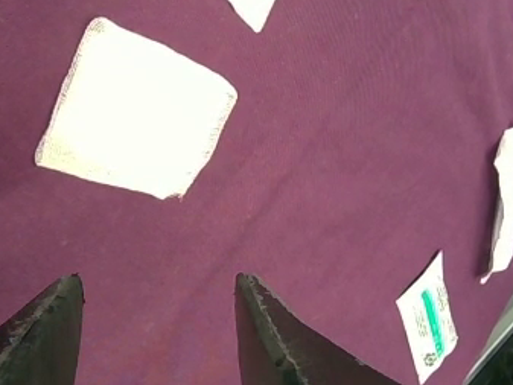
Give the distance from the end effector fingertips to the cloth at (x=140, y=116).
3.1 in
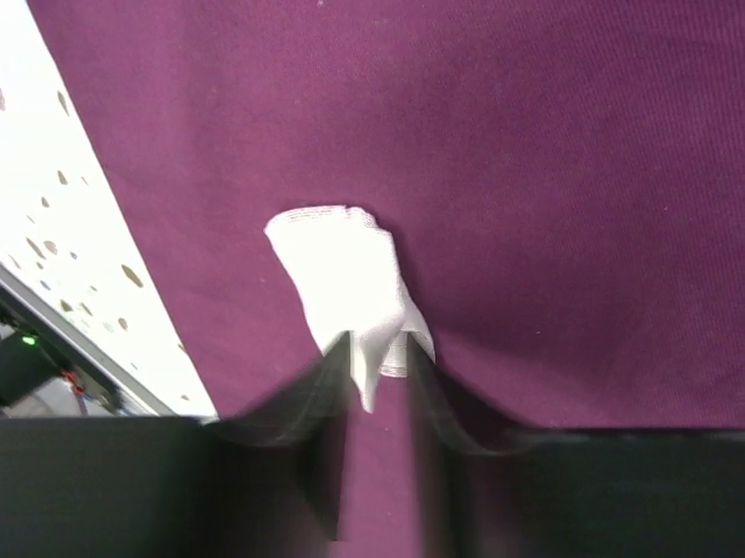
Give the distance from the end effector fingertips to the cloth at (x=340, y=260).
1.1 in
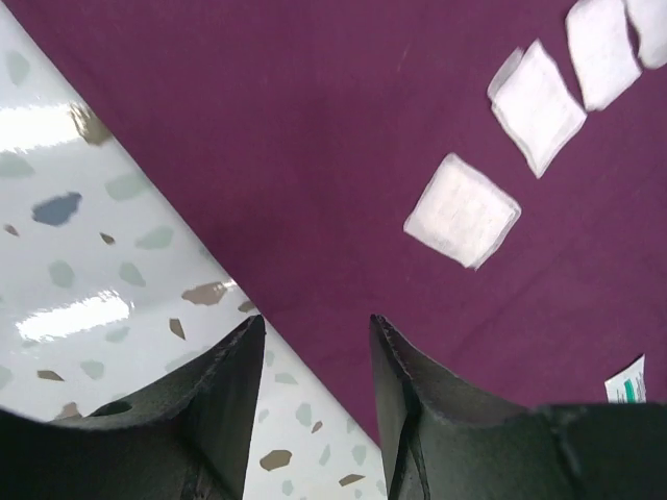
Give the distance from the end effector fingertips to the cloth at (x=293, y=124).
3.8 in
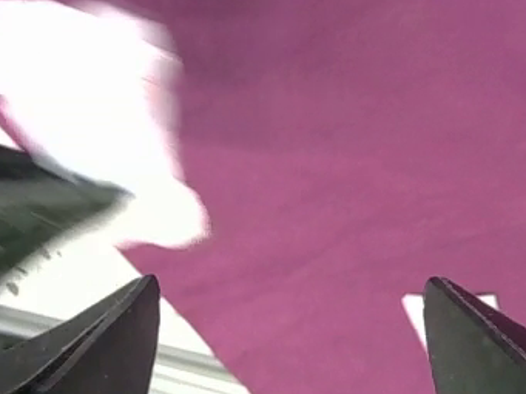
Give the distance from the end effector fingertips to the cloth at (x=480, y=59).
5.2 in
